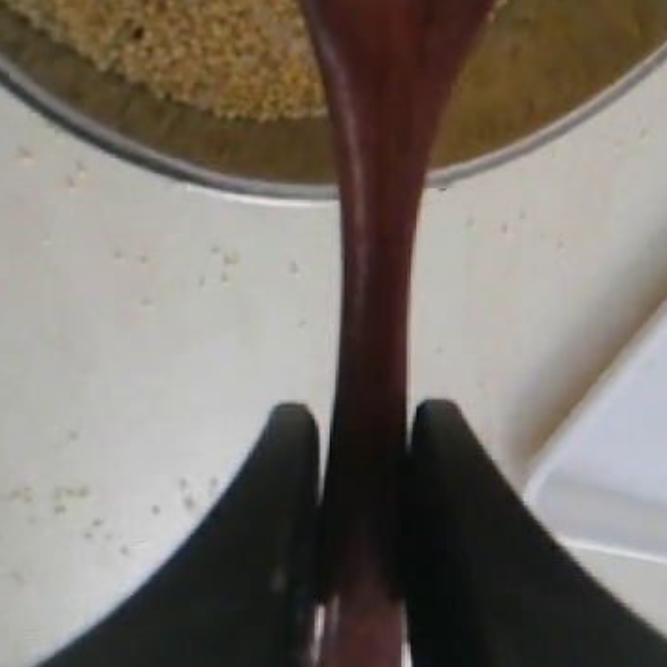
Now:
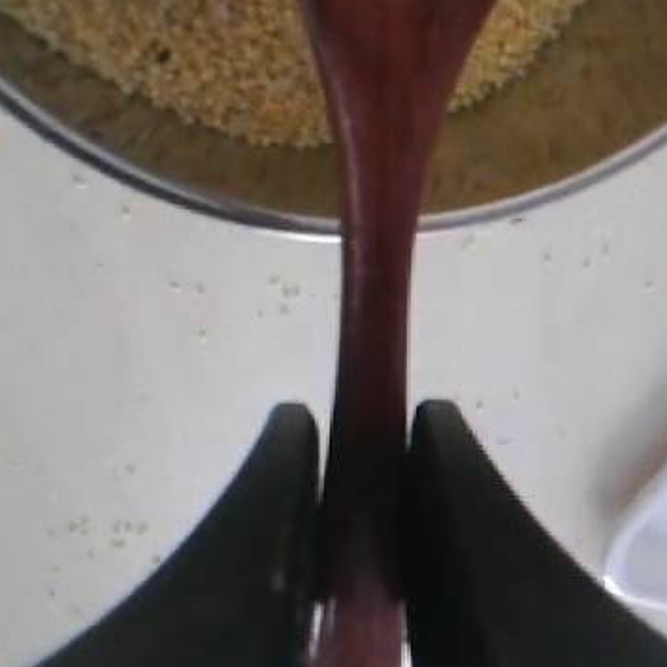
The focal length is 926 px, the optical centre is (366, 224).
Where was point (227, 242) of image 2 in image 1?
[170, 212]
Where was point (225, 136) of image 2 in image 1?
[193, 110]
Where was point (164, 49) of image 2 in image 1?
[138, 28]
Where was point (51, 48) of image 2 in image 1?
[33, 26]
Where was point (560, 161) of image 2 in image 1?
[500, 131]
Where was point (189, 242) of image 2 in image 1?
[134, 213]
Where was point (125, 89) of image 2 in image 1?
[100, 66]
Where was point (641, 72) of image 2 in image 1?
[569, 51]
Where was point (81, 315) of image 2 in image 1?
[27, 286]
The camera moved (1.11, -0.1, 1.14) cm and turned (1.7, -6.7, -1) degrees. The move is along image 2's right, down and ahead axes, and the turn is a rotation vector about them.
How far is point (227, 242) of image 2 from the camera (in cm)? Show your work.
In image 1: (170, 212)
Lens distortion: small
Without the rotation = (170, 212) rotated by (-1.7, 6.7, 1) degrees = (281, 237)
Parallax in x = 281 − 227 = 54 px
Pixels from centre = 281 − 366 = -85 px
Depth = (focal length × move right − pixels from centre × move ahead) ÷ parallax = (926 × 1.11 − (-85) × 1.14) ÷ 54 = (1027.86 − (-96.9)) ÷ 54 = 1124.76 ÷ 54 = 20.8 cm
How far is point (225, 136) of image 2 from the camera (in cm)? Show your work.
In image 1: (193, 110)
Lens distortion: small
Without the rotation = (193, 110) rotated by (-1.7, 6.7, 1) degrees = (305, 137)
Parallax in x = 305 − 225 = 80 px
Pixels from centre = 305 − 366 = -61 px
Depth = (focal length × move right − pixels from centre × move ahead) ÷ parallax = (926 × 1.11 − (-61) × 1.14) ÷ 80 = (1027.86 − (-69.54)) ÷ 80 = 1097.4 ÷ 80 = 13.7 cm
